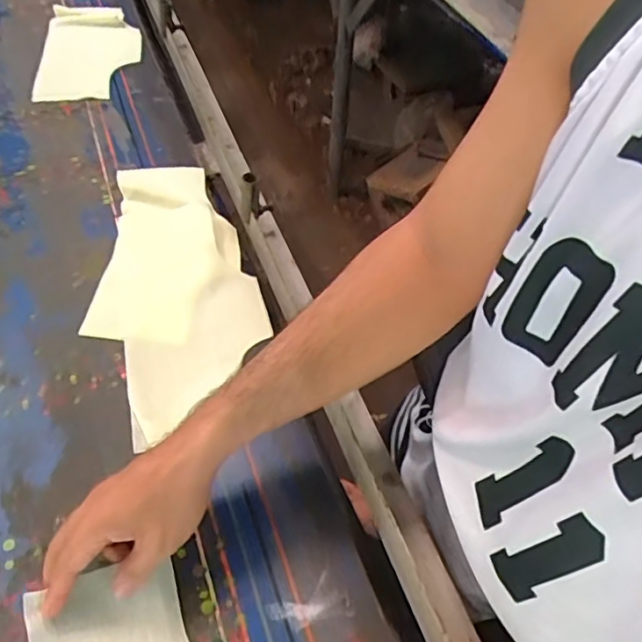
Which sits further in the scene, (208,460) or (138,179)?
(138,179)

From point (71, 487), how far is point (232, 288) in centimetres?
27.1

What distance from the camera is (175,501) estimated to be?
402 mm

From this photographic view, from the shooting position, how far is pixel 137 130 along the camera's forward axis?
2.647 ft

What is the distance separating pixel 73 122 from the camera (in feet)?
2.653

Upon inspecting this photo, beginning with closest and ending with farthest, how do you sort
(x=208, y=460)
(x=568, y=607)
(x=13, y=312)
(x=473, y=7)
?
(x=568, y=607) → (x=208, y=460) → (x=13, y=312) → (x=473, y=7)

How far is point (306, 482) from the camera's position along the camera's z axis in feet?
1.744

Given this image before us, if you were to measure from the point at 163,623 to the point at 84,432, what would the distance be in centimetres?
19.0

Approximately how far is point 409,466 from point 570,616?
30.2cm

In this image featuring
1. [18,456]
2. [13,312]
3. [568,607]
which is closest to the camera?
[568,607]

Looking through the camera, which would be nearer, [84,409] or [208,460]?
[208,460]

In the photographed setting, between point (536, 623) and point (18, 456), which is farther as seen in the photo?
point (18, 456)

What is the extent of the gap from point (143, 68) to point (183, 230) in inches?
14.85

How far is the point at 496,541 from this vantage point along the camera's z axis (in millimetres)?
381

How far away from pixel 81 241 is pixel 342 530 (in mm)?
432

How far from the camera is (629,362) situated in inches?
10.11

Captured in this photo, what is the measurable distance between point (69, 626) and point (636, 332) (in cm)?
42.2

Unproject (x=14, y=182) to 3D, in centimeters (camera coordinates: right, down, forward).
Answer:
(-39.2, -17.7, 72.4)

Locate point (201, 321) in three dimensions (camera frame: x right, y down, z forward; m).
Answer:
(-0.130, 0.000, 0.622)

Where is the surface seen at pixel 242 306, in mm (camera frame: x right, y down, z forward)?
(-88, -15, 644)

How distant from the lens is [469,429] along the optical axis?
1.409 feet

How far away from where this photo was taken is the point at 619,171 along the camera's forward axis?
0.238 meters

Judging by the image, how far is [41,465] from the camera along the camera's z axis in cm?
50.8
